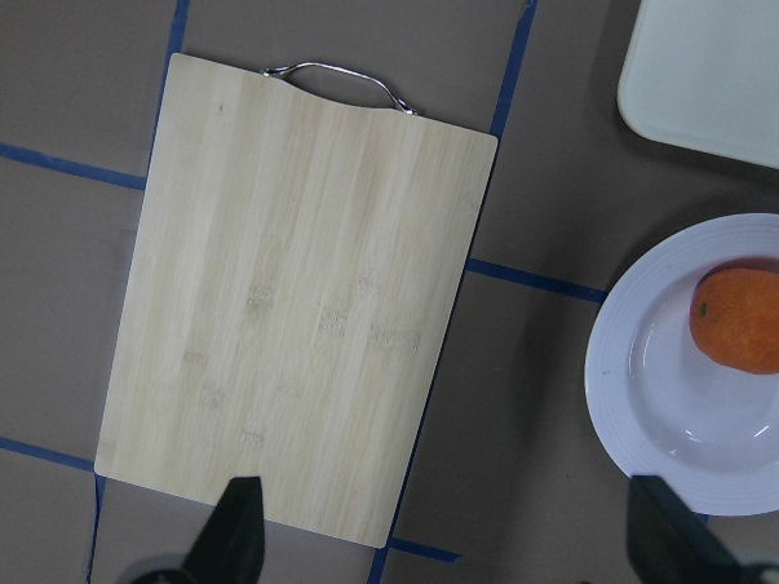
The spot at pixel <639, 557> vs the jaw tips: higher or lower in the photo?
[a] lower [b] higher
a
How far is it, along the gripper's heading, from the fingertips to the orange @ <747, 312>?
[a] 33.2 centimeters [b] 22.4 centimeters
b
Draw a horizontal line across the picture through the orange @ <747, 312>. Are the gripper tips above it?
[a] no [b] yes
a
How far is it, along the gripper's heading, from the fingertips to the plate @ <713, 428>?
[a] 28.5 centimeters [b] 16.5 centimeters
a
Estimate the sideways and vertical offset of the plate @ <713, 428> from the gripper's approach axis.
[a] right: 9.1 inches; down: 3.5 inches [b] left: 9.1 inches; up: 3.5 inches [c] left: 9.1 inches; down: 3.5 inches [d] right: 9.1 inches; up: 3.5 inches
a
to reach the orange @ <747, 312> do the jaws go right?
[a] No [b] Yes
b
